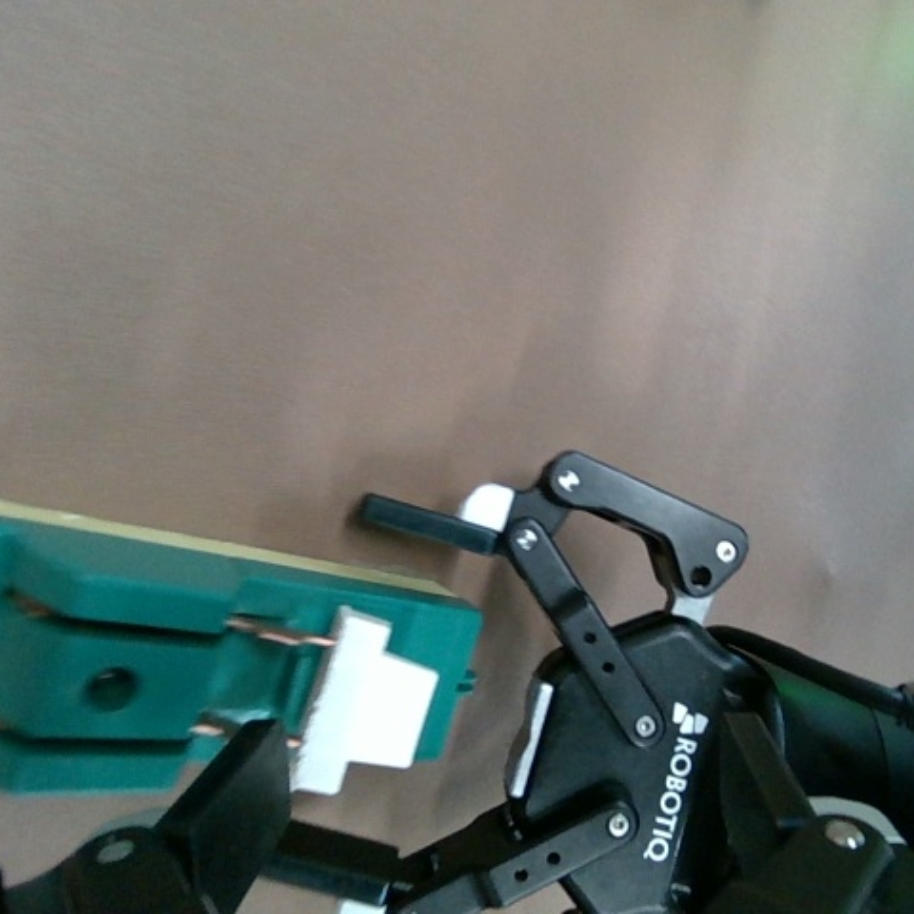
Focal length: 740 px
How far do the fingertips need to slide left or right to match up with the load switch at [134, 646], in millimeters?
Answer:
Left: 69 mm.
